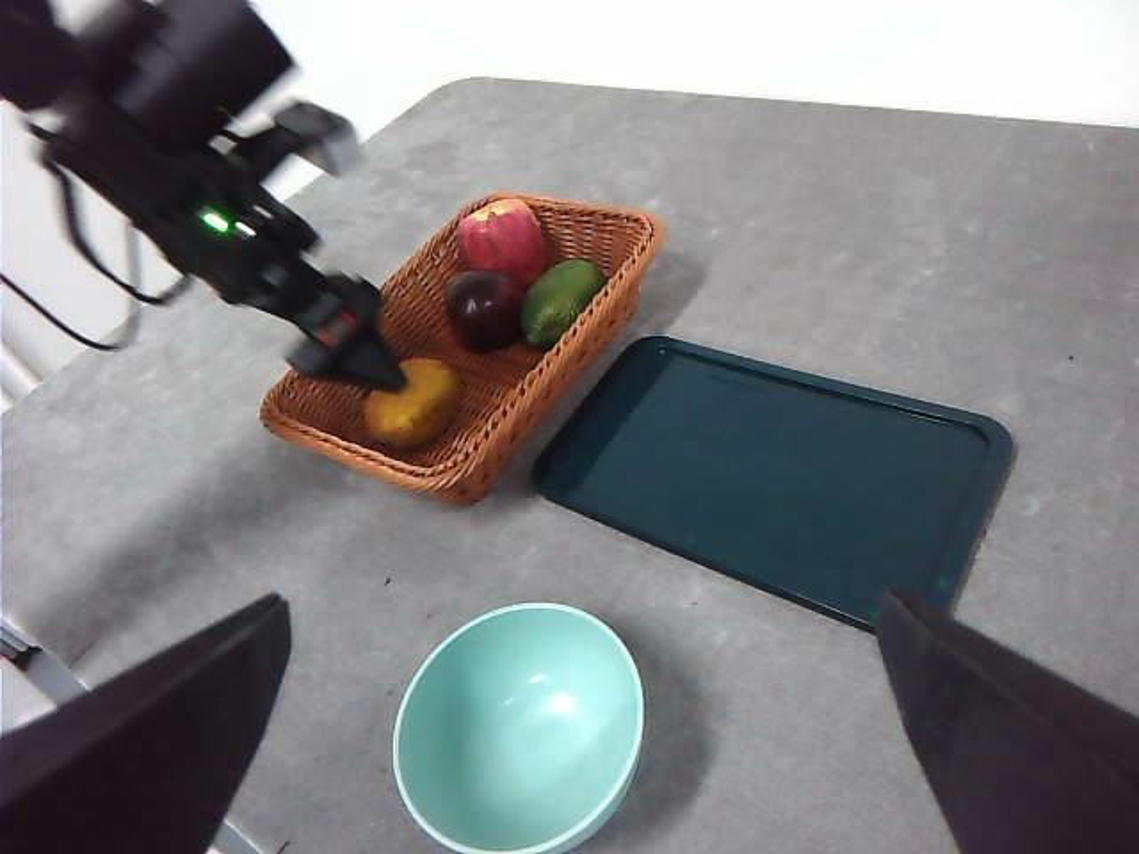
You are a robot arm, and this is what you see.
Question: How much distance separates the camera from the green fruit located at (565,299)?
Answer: 58.4 centimeters

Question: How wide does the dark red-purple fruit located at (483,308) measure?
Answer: 5.4 centimeters

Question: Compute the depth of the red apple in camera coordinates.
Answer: 63.3 centimeters

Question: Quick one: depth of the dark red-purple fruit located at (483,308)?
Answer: 59.5 centimeters

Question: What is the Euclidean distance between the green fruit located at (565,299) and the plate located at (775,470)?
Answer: 19.7 centimeters

